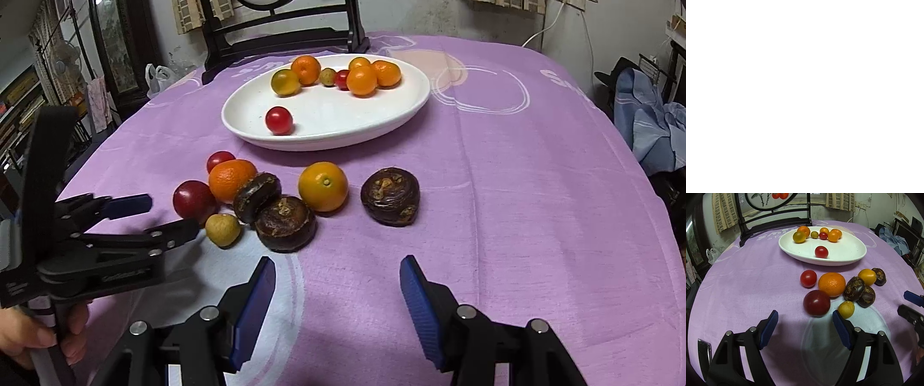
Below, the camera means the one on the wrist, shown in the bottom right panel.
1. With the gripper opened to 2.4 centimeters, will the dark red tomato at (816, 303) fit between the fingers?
No.
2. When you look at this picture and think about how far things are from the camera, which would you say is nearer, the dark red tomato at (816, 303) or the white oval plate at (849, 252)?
dark red tomato
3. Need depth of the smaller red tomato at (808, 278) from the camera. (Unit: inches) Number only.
5.9
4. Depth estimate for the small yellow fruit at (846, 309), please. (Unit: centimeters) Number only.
11.5
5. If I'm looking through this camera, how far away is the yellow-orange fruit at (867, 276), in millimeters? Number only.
139
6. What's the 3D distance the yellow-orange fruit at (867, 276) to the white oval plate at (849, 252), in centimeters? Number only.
12.2
